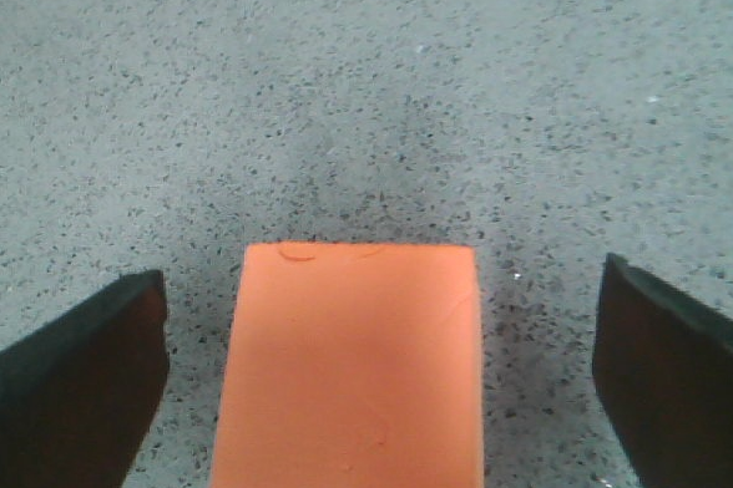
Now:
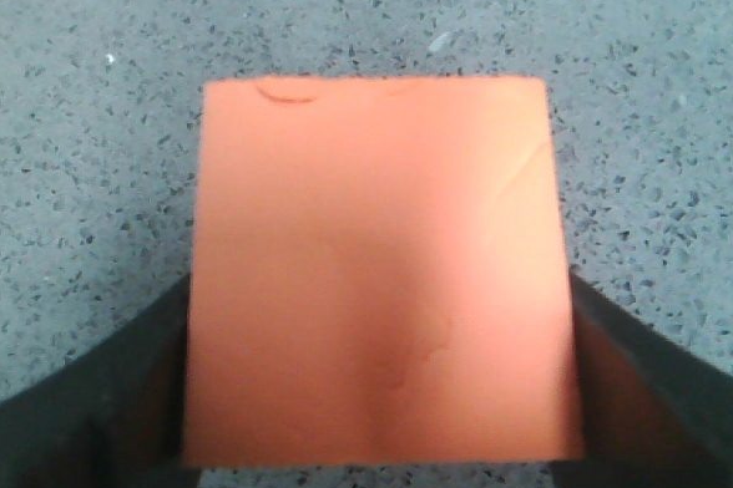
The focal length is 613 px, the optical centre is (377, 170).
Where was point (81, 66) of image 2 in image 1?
[171, 208]
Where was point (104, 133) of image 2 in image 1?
[187, 263]
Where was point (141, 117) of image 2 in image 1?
[217, 250]
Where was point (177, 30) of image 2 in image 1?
[246, 179]
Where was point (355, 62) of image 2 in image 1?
[385, 206]
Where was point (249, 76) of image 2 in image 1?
[301, 216]
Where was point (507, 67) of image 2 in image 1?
[506, 212]
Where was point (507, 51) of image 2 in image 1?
[506, 199]
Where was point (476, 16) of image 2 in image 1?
[480, 170]
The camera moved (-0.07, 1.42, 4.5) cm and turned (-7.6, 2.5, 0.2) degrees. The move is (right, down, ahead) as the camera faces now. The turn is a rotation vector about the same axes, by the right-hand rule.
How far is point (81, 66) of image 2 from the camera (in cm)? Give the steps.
Match in image 1: (171, 208)
Lens distortion: small
Without the rotation = (171, 208) rotated by (7.6, -2.5, -0.2) degrees = (141, 127)
Disparity in y = 127 - 66 = 61 px
Pixels from centre = 127 - 170 = -43 px
Depth = (focal length * move down - pixels from centre * move ahead) / disparity = (613 * 1.42 - (-43) * 4.5) / 61 = (870.46 - (-193.5)) / 61 = 1063.96 / 61 = 17.4 cm
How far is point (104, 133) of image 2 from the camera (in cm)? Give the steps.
Match in image 1: (187, 263)
Lens distortion: small
Without the rotation = (187, 263) rotated by (7.6, -2.5, -0.2) degrees = (160, 182)
Disparity in x = 160 - 104 = 56 px
Pixels from centre = 160 - 377 = -217 px
Depth = (focal length * move right - pixels from centre * move ahead) / disparity = (613 * (-0.07) - (-217) * 4.5) / 56 = (-42.91 - (-976.5)) / 56 = 933.59 / 56 = 16.7 cm
